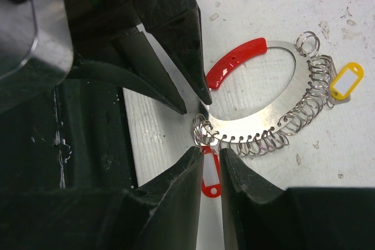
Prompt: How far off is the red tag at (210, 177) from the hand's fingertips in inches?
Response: 3 inches

